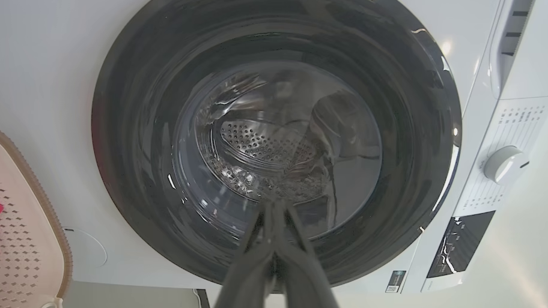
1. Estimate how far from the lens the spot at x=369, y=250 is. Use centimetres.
48.6 centimetres.
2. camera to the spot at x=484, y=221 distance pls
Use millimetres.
545 millimetres.
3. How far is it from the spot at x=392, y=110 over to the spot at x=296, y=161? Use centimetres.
18.0 centimetres.
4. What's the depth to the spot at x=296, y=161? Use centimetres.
51.3 centimetres.
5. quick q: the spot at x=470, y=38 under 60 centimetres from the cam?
Yes.
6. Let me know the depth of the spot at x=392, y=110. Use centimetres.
39.6 centimetres.
